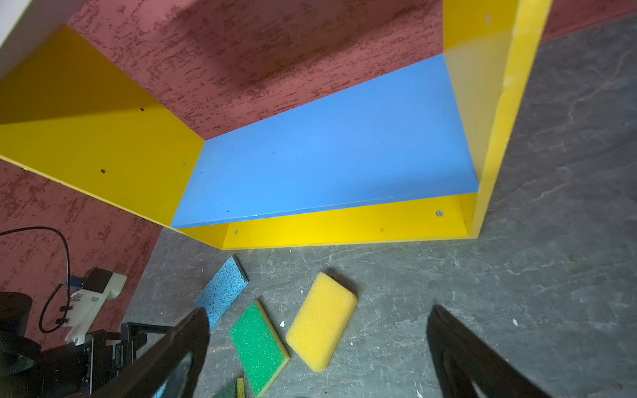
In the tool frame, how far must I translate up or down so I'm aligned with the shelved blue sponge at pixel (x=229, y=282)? It's 273 millimeters down.
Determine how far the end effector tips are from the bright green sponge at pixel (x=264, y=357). 332 millimeters away.
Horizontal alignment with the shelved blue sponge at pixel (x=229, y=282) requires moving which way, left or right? Left.
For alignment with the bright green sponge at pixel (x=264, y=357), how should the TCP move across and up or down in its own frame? Shift 82 millimeters left and 286 millimeters down.
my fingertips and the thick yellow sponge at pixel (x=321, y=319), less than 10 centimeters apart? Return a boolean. false
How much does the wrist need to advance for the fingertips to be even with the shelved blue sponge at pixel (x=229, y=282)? 277 millimeters more.
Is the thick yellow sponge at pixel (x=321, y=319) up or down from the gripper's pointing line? It's down.
